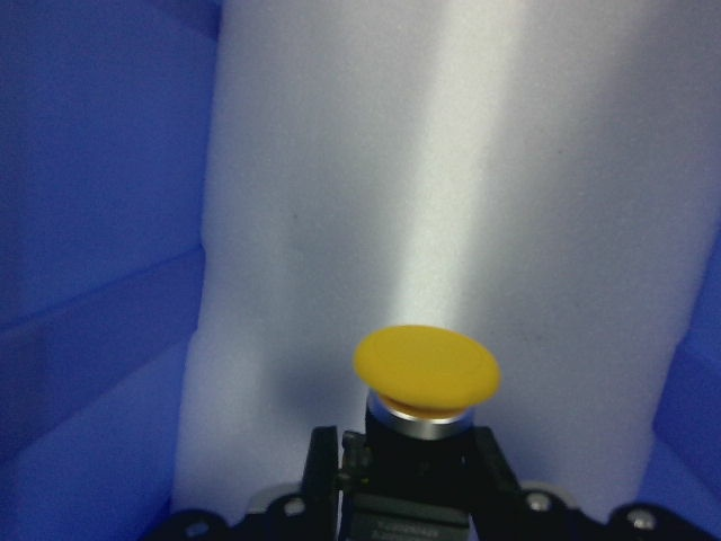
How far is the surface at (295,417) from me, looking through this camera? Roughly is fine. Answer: Estimated at 20 cm.
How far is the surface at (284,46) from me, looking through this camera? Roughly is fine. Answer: Estimated at 18 cm.
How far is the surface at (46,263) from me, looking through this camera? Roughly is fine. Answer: Estimated at 12 cm.
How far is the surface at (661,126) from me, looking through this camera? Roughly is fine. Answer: Estimated at 17 cm.
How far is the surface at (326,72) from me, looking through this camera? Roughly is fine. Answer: Estimated at 18 cm.
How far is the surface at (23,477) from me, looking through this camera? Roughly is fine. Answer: Estimated at 12 cm.
